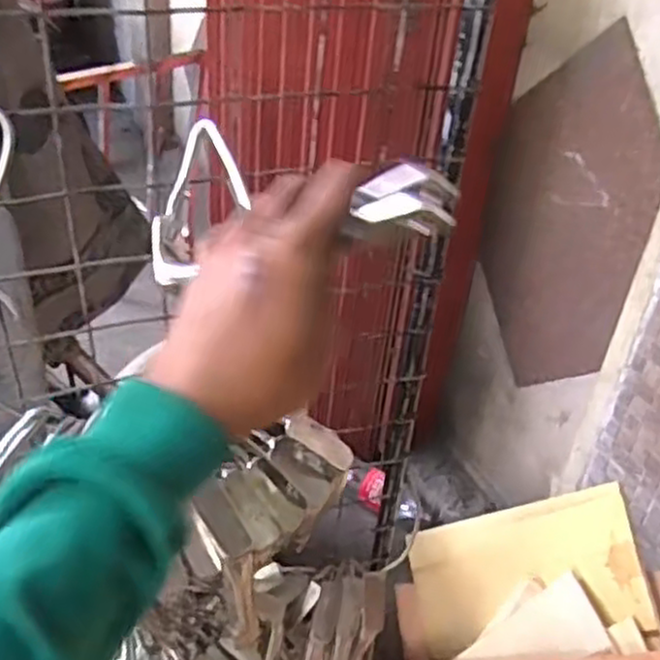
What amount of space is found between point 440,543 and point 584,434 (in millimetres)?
366

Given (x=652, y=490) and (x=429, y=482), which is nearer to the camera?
(x=652, y=490)

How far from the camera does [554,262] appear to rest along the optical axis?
65.84 inches

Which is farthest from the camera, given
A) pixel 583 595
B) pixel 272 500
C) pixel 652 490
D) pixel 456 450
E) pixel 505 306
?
pixel 456 450

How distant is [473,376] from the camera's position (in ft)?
6.37

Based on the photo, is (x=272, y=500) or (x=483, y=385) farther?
(x=483, y=385)

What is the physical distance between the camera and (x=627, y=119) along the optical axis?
1414 mm

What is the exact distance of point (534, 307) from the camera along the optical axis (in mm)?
1749

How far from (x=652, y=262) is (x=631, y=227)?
234mm

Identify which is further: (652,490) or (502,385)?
(502,385)

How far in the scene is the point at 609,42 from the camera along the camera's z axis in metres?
1.41

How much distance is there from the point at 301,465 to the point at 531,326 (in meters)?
1.32

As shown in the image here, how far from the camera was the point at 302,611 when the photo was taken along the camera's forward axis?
0.78 metres

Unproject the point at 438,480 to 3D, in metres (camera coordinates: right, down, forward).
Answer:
(0.304, 0.422, 2.060)

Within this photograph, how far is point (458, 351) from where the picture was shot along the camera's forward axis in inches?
77.03

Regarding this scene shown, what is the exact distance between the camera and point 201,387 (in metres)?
0.33

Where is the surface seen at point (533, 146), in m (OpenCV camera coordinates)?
(0.450, -0.404, 1.641)

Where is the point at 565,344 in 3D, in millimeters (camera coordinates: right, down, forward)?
(544, 34, 1698)

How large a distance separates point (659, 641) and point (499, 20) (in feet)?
3.98

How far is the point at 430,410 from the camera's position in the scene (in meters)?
2.06

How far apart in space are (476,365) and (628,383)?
1.994 feet

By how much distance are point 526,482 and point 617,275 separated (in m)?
0.63

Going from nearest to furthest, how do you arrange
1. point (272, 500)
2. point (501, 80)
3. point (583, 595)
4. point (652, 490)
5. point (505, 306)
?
point (272, 500), point (583, 595), point (652, 490), point (501, 80), point (505, 306)
